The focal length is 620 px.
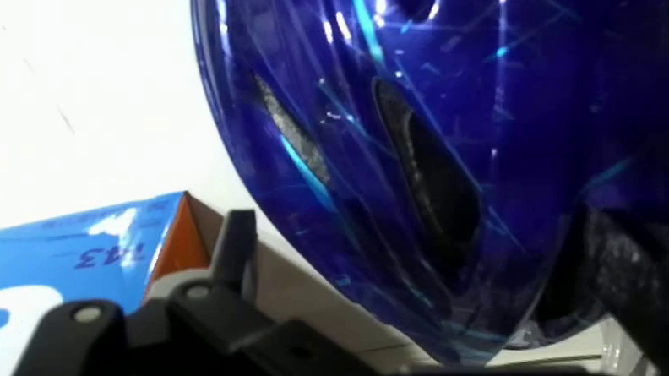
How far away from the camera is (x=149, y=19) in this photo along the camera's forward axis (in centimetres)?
34.7

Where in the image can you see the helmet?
(492,101)

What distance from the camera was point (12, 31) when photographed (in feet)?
1.150

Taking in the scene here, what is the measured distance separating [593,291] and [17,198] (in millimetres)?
373

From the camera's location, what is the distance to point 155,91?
0.370m

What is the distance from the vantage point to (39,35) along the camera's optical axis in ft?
1.154

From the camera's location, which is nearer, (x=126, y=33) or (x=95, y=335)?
(x=95, y=335)

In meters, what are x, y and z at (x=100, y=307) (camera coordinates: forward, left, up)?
(0.108, 0.041, -0.021)

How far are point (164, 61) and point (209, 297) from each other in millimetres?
275

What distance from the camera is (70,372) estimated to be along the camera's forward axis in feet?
0.304

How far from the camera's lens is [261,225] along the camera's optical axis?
42.2 centimetres

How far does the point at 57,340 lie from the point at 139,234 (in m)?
0.278

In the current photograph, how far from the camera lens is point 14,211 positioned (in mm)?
414

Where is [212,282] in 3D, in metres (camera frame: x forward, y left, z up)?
(0.120, 0.024, -0.018)

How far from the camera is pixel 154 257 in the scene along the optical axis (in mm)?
342

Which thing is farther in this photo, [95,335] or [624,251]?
[624,251]

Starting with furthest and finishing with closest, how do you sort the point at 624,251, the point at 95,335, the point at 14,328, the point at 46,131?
the point at 46,131
the point at 14,328
the point at 624,251
the point at 95,335

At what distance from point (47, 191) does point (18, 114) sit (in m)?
0.056
